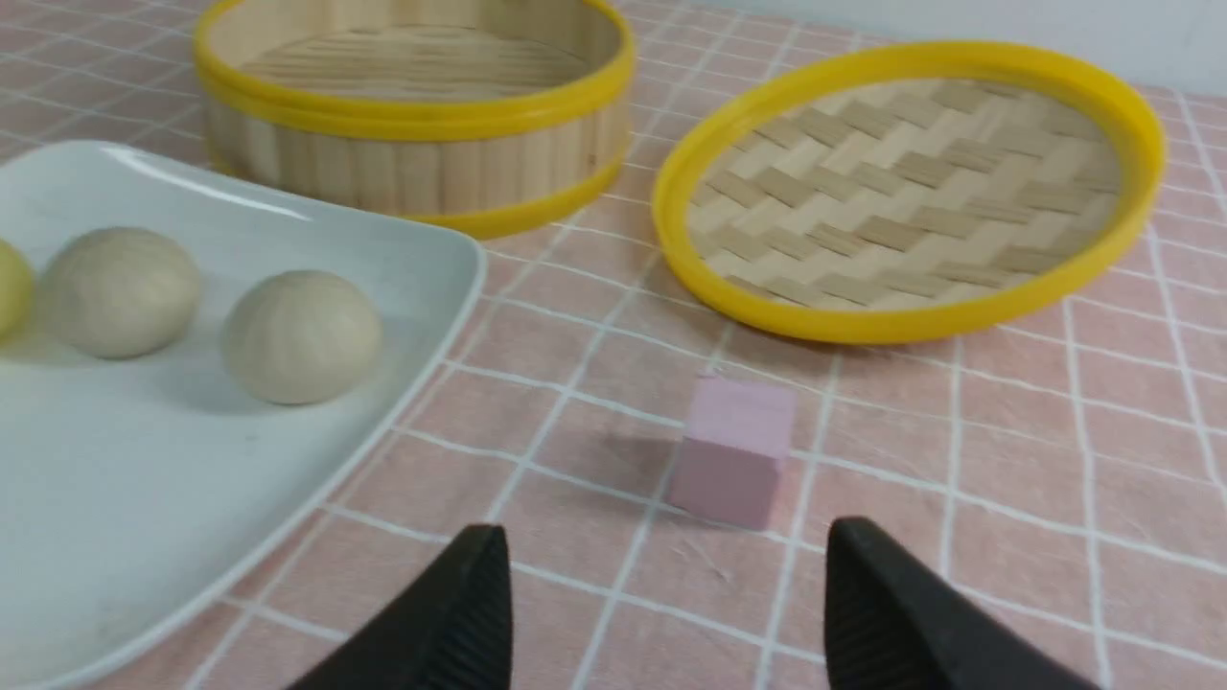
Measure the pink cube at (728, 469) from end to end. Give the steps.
Physical span ≈ 4.8 cm
Edges: (715, 520), (752, 382)
Span in the image = √((752 − 715)² + (520 − 382)²) = 143 px
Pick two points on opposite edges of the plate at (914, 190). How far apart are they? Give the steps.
Physical span ≈ 22.3 cm
Edges: (656, 221), (1161, 163)
Span in the image = √((1161 − 656)² + (221 − 163)²) = 508 px
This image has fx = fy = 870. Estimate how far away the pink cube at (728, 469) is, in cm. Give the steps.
Depth = focal length × physical span ÷ span in the image = 870 × 4.8 ÷ 143 = 29.2 cm
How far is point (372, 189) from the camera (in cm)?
39.4
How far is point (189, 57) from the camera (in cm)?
57.3
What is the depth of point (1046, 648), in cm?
26.1
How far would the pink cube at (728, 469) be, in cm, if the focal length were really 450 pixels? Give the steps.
Depth = focal length × physical span ÷ span in the image = 450 × 4.8 ÷ 143 = 15.1 cm
